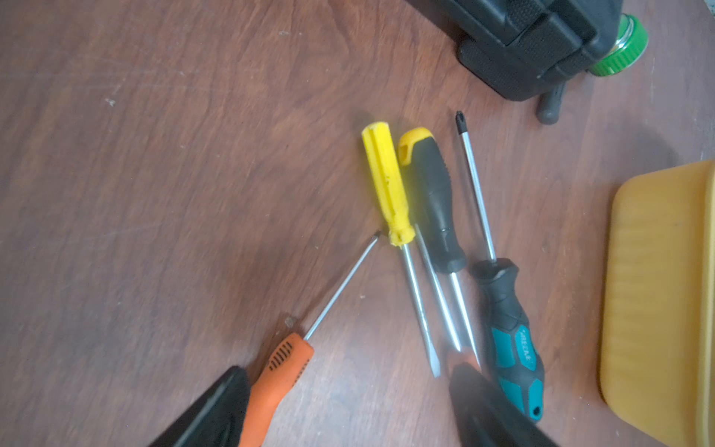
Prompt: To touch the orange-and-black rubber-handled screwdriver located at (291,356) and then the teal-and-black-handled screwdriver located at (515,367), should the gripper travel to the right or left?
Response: right

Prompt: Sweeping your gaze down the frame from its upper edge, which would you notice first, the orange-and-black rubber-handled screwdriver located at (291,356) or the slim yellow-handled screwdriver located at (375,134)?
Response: the slim yellow-handled screwdriver

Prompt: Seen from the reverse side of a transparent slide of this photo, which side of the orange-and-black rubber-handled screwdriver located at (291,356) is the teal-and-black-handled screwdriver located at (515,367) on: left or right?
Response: left

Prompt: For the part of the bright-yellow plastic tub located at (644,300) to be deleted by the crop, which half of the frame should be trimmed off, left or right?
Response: right

